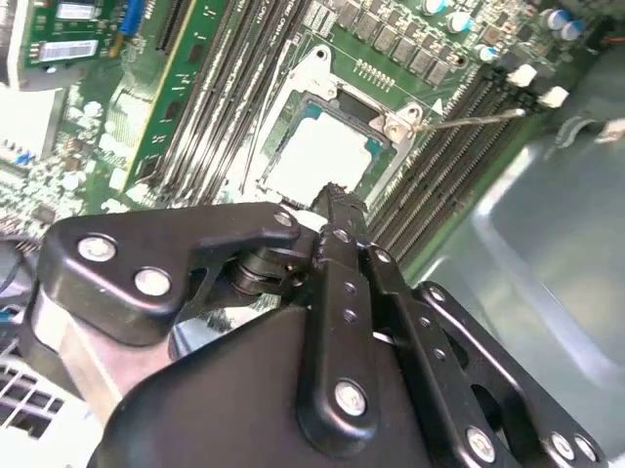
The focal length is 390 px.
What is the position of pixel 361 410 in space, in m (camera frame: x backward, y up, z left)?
(-0.061, -0.028, -0.008)

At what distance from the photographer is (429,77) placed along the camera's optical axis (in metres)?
0.19

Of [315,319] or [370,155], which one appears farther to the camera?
[370,155]

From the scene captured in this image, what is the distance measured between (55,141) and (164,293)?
196 millimetres

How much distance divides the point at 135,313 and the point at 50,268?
16 millimetres

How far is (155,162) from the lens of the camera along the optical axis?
8.10 inches

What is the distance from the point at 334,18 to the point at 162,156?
0.11 metres

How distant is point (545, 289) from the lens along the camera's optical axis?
0.16 meters

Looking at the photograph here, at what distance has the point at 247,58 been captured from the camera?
0.19 metres

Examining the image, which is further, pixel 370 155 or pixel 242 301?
pixel 370 155

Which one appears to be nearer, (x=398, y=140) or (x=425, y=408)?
(x=425, y=408)

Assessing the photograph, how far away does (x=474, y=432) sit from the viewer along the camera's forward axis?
0.219ft

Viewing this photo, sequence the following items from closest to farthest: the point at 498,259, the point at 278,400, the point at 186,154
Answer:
1. the point at 278,400
2. the point at 498,259
3. the point at 186,154

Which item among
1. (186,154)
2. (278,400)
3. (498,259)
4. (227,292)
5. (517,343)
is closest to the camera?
(278,400)

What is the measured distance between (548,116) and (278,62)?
0.467 ft

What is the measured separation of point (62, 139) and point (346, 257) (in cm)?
18.8

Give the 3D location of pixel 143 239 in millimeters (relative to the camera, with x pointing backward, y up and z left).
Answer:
(-77, -1, 33)

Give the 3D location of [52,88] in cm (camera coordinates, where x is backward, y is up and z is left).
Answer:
(-15.8, 6.0, 10.7)

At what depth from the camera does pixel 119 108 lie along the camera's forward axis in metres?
0.20

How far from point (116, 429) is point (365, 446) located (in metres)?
0.04

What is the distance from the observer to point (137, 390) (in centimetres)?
5.5

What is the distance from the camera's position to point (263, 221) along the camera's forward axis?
0.348ft

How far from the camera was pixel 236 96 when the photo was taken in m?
0.20
